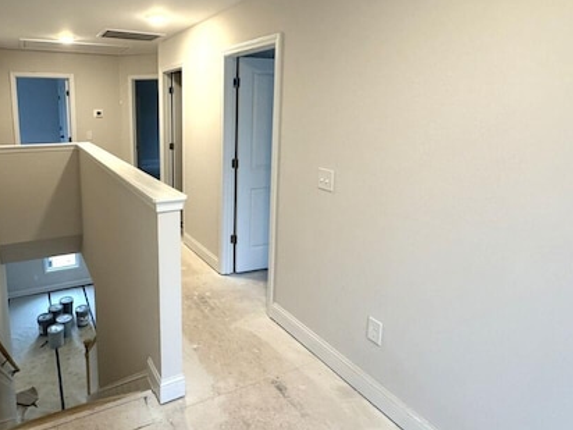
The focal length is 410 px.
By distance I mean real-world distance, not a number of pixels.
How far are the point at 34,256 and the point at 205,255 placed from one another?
2.00 m

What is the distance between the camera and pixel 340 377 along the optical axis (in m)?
2.42

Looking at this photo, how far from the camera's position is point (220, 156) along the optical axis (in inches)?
135

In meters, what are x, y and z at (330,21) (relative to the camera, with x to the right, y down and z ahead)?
(0.23, -1.04, 2.14)

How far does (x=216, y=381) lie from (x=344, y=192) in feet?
4.05

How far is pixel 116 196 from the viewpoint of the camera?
2652 millimetres

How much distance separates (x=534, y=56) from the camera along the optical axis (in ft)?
4.67

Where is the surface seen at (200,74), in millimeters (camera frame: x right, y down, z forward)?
(-796, -1299, 3576)

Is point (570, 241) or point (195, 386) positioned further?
point (195, 386)

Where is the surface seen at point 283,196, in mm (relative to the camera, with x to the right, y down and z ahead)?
(-39, -128, 2713)

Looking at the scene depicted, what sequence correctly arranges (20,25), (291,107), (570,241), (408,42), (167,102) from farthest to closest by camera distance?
(167,102), (20,25), (291,107), (408,42), (570,241)

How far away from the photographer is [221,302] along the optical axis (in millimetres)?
3165

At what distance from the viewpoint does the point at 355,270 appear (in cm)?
225

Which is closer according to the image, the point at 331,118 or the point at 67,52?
the point at 331,118

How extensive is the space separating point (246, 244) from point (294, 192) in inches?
48.7

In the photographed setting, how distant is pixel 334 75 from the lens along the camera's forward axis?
2.17 metres

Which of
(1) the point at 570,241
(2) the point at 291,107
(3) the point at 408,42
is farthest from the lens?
(2) the point at 291,107

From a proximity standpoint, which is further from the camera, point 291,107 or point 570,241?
point 291,107

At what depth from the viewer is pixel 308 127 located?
2.40 metres

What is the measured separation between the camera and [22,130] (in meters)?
7.40

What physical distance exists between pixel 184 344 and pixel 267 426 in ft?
2.74

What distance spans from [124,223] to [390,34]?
184 cm

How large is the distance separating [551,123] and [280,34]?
1.64 m
